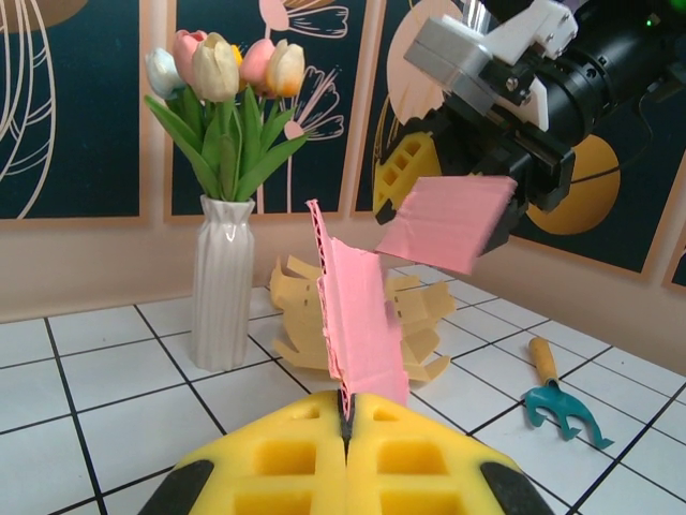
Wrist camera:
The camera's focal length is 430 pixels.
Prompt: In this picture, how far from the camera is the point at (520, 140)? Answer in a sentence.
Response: It's about 24.2cm away.

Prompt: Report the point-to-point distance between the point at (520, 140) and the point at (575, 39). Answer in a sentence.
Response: The distance is about 7.8cm.

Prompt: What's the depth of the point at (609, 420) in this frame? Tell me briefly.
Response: 46.2cm, roughly.

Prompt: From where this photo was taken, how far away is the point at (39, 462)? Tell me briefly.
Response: Roughly 31.0cm from the viewpoint.

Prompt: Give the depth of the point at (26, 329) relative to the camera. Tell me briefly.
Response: Somewhere near 47.3cm.

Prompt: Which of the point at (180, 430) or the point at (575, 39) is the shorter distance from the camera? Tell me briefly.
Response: Closer: the point at (575, 39)

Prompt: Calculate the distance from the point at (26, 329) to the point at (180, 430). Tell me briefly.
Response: About 25.4cm, straight-line.

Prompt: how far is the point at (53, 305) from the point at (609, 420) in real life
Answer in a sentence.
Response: That's roughly 67.8cm.

